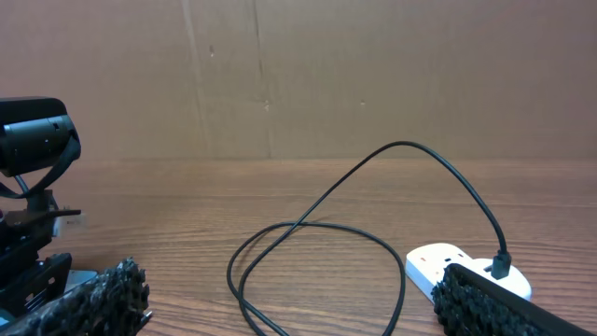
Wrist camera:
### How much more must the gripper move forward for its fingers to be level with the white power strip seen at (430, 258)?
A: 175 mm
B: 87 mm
A

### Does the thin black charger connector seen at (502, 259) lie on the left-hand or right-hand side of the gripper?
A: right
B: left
A

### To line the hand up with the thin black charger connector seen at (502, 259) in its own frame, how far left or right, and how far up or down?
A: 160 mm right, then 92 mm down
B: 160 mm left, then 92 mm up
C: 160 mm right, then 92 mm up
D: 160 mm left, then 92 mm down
A

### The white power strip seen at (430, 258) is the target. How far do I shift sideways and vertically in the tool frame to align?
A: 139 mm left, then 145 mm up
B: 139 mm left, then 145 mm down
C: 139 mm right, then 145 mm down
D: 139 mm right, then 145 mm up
C

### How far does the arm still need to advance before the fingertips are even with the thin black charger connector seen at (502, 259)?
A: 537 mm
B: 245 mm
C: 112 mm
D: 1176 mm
C

